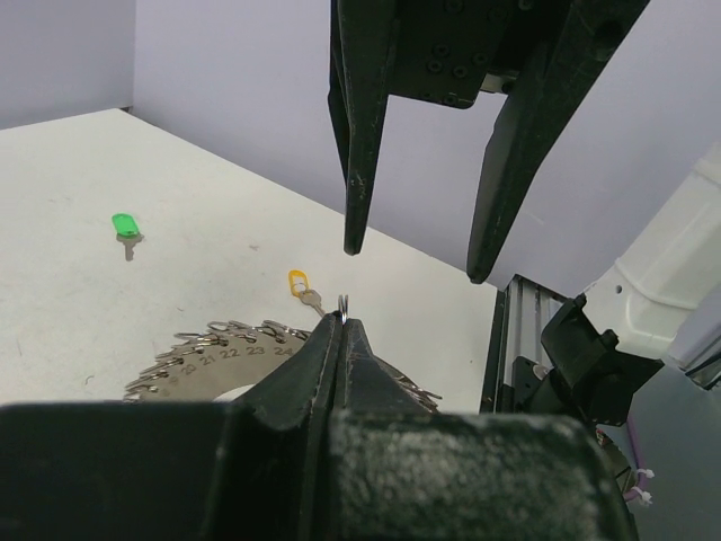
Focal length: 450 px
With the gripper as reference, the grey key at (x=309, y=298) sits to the left.
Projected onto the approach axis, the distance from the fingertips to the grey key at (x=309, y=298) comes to 22.1 centimeters.
